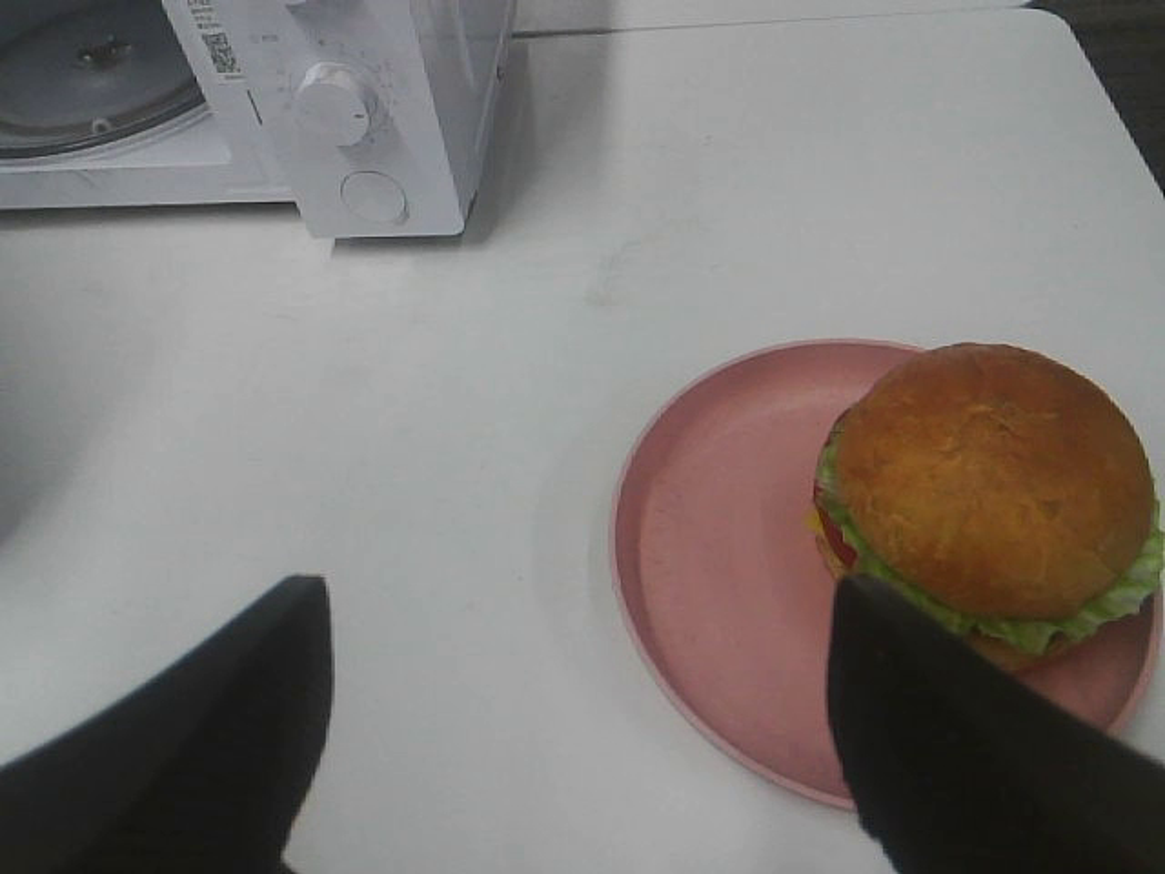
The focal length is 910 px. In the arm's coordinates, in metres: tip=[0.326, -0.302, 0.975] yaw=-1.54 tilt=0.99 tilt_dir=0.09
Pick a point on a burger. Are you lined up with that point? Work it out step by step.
Burger: pixel (992, 483)
Spot straight below the gripper: below the image
Gap right in the image: about 0.122 m
Gap up in the image: about 0.104 m
Image right, in the arm's axes = (cos(yaw), sin(yaw)) = (cos(-1.54), sin(-1.54)) = (0.031, -1.000)
Image up, in the arm's axes = (-sin(yaw), cos(yaw)) = (1.000, 0.031)
Move = gap right * image right + gap up * image up = 0.122 * (0.031, -1.000) + 0.104 * (1.000, 0.031) = (0.108, -0.119) m
Goal = tip + move = (0.326, -0.302) + (0.108, -0.119) = (0.434, -0.421) m
Distance to move = sqrt(0.108^2 + (-0.119)^2) = 0.161 m
Lined up (within 0.02 m)? 0.161 >= 0.02, so no
